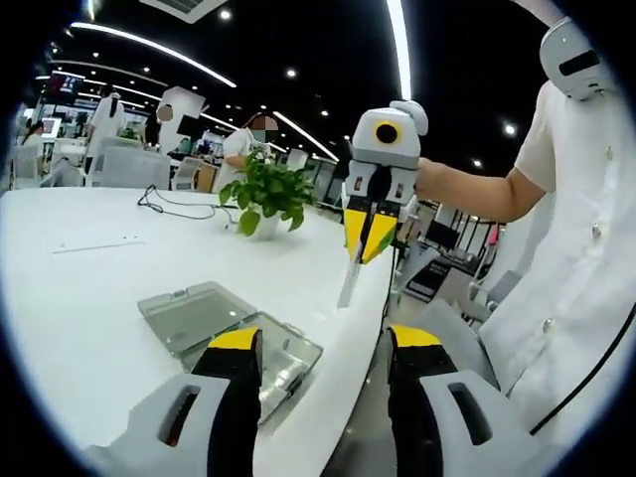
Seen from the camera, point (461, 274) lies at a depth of 2455 mm.
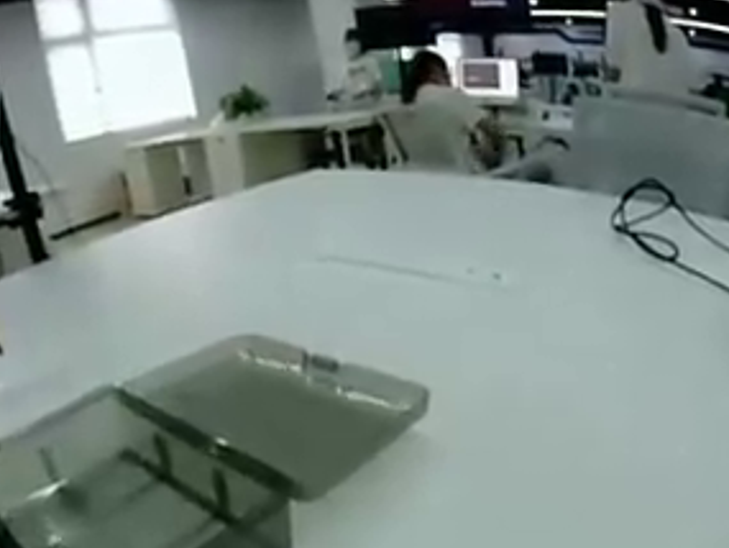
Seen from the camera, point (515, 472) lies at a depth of 289 mm.
